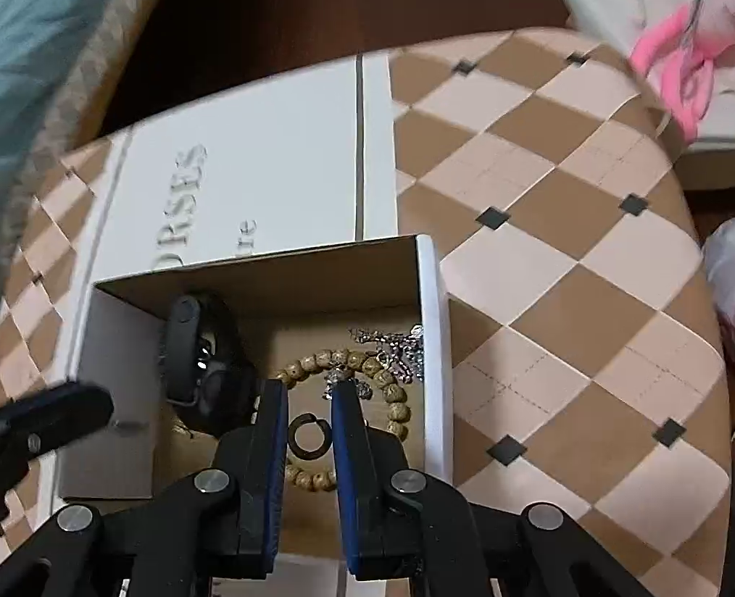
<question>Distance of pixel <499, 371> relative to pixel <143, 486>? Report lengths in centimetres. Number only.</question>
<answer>21.0</answer>
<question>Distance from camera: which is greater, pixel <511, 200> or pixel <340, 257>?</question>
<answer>pixel <511, 200></answer>
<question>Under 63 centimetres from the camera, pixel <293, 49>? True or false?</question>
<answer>false</answer>
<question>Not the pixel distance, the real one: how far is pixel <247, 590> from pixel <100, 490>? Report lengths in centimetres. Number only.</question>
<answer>9.6</answer>
